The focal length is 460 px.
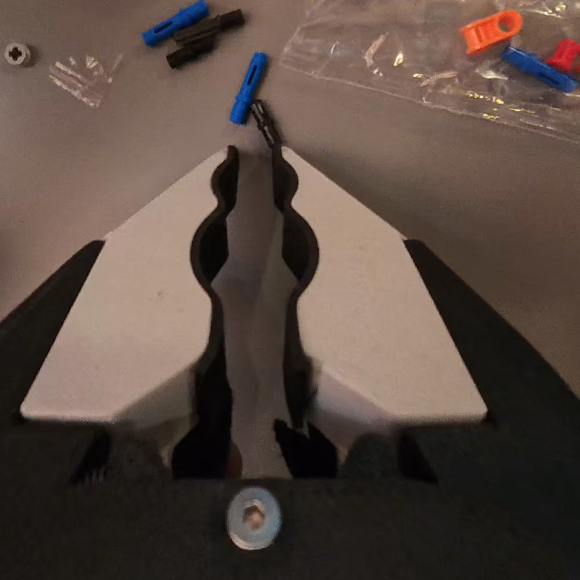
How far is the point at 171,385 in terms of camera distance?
7.0 centimetres

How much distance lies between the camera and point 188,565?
5.2 cm

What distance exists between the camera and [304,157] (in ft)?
0.485

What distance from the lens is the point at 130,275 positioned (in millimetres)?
85

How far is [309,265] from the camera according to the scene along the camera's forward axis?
0.094 m

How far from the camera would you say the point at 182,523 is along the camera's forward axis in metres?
0.054

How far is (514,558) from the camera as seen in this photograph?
0.054 metres

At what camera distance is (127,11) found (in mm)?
136

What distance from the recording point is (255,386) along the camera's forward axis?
0.545 ft
